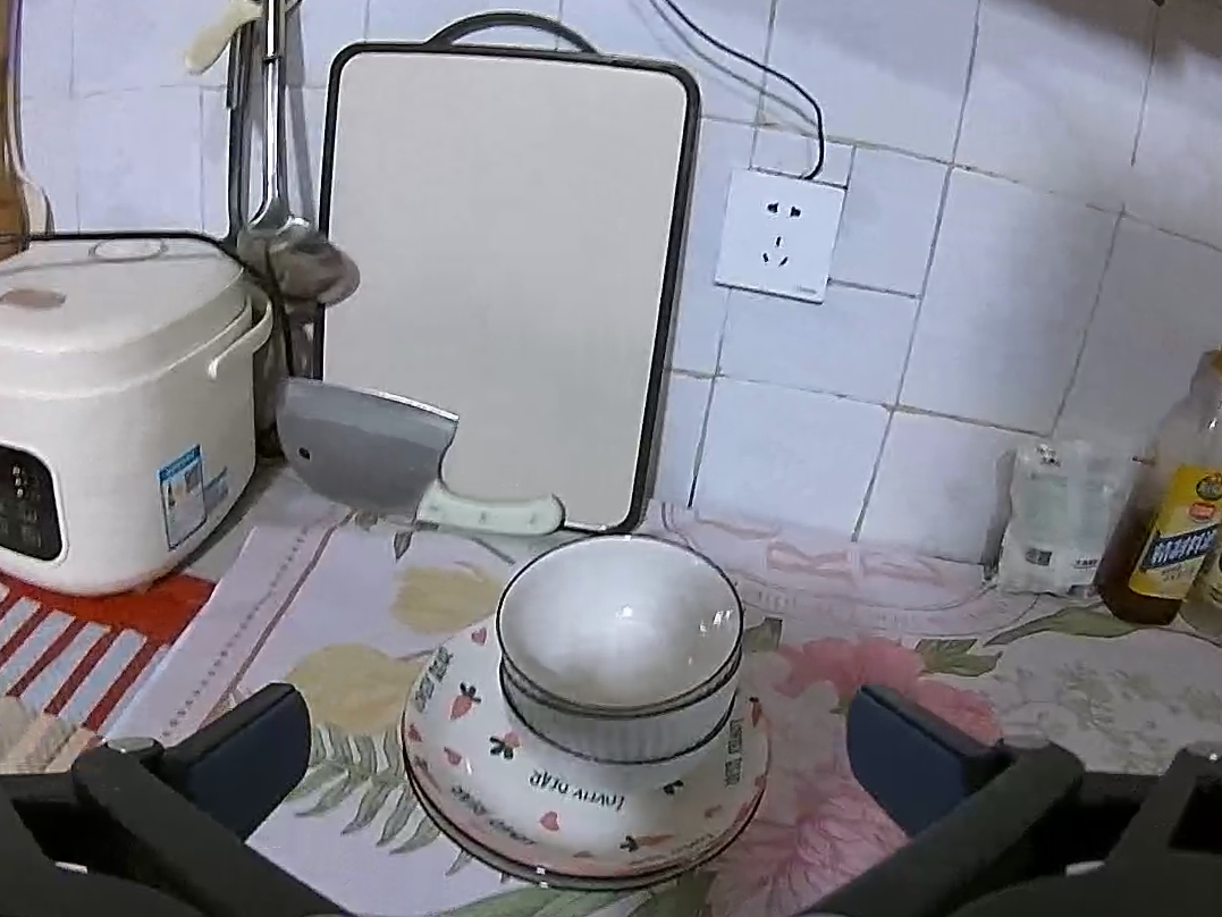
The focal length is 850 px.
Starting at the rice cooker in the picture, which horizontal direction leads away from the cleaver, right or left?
left

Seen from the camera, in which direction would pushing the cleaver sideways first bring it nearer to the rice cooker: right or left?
left

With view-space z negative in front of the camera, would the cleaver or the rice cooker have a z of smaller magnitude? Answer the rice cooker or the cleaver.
the rice cooker

